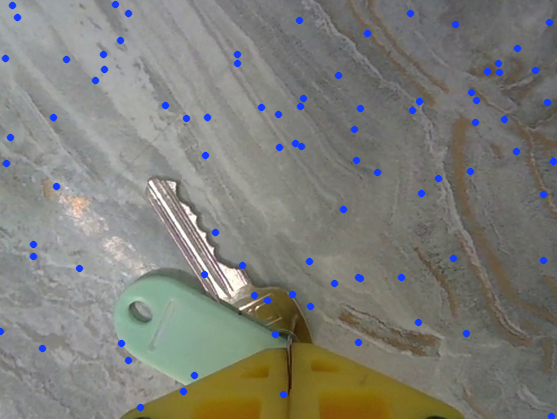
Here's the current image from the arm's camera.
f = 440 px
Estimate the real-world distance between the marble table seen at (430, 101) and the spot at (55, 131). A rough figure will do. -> around 8 cm
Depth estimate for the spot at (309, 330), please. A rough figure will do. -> around 10 cm
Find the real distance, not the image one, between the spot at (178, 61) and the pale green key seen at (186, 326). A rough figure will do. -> around 6 cm
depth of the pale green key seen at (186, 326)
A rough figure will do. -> around 10 cm
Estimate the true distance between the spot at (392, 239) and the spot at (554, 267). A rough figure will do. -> around 4 cm
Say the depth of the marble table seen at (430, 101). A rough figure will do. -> around 9 cm
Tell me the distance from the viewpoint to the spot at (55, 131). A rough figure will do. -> around 10 cm
